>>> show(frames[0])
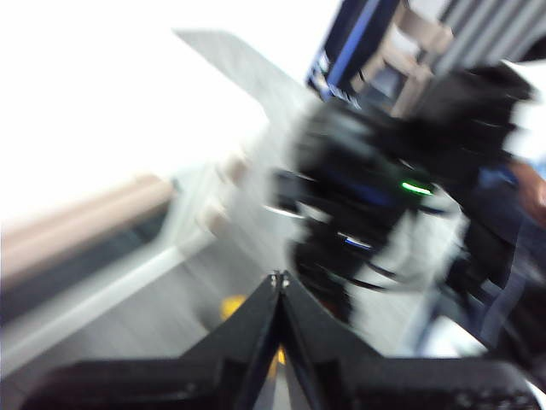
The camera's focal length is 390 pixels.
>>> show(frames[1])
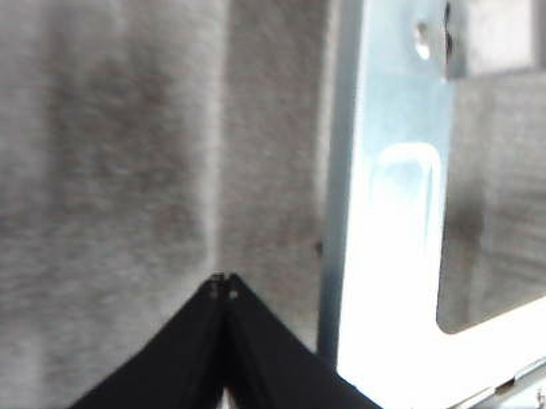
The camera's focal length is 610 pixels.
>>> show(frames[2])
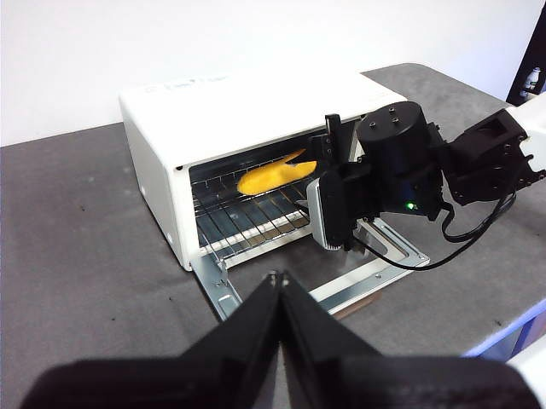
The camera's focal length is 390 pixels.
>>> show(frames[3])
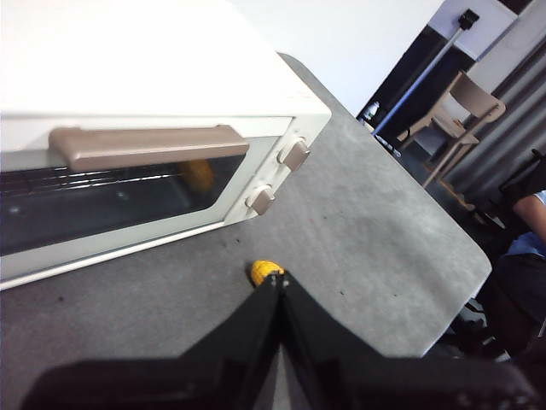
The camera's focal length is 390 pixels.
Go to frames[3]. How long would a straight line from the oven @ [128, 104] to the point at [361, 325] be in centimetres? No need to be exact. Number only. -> 40
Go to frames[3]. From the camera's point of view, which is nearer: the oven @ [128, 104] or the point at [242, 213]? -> oven @ [128, 104]
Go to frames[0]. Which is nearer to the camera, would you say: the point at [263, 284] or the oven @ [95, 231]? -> point at [263, 284]
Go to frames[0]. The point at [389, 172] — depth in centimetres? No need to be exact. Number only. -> 28
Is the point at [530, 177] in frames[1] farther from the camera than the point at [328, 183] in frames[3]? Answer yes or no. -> No
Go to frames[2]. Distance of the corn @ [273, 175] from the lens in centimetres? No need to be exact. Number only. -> 52
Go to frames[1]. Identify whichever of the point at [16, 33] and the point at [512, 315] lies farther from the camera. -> point at [512, 315]
